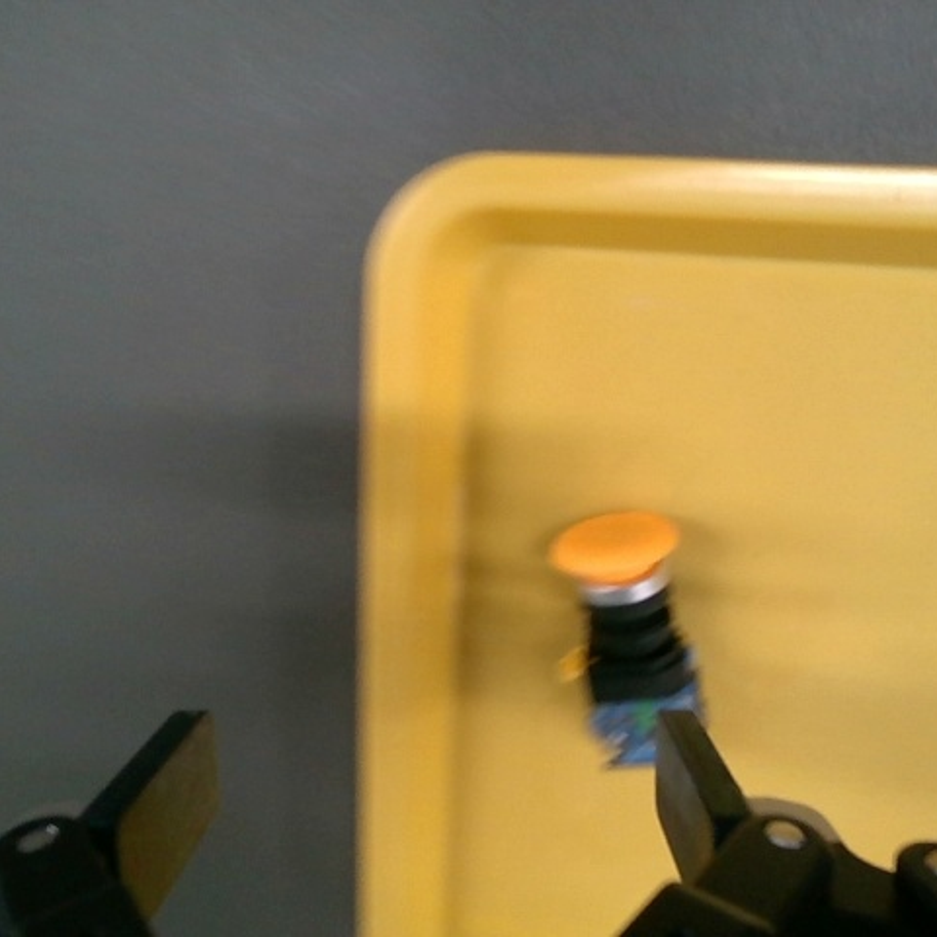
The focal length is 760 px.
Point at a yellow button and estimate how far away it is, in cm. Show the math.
Location: (610, 547)
Endpoints: (551, 548), (674, 548)
Span in pixels = 674 − 551 = 123 px
Physical span ≈ 3.7 cm
Depth = focal length × physical span / span in pixels = 760 × 3.7 / 123 = 22.9 cm
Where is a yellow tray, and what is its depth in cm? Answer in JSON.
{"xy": [822, 366], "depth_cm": 22.8}
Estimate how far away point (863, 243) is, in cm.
20.6
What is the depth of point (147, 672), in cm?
32.0
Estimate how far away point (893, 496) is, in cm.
23.2
